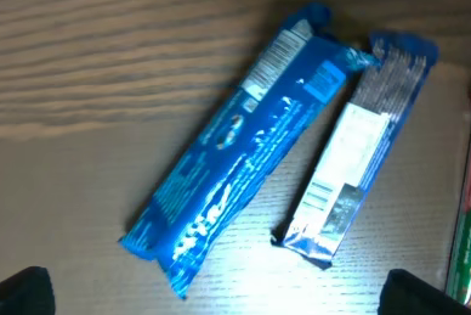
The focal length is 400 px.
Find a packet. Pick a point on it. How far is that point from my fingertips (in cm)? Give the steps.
Where the fingertips would meet: pixel (208, 288), depth ≈ 9.5 cm
Packet: pixel (302, 68), depth ≈ 19.5 cm
Forward = object depth - fingertip depth = 19.5 - 9.5 = 10.0 cm
Right of the fingertips ≈ 4.5 cm
Down from the fingertips ≈ -7.3 cm
Straight-line distance = √(forward² + right² + down²) = √(10.0² + 4.5² + (-7.3)²) = 13.2 cm
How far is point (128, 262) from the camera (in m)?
0.27
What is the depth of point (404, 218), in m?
0.24
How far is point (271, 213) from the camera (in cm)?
25.1
